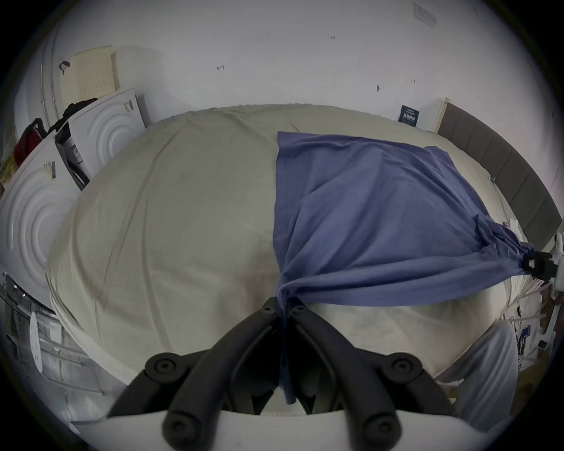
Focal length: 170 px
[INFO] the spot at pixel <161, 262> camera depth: 0.183 m
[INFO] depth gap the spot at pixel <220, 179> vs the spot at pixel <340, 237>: 0.107 m
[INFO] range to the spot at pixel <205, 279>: 0.173 m
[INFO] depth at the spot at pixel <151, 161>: 0.360 m
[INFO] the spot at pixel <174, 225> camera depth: 0.222 m
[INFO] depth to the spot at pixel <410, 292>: 0.142 m
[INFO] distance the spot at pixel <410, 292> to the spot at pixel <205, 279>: 0.235 m
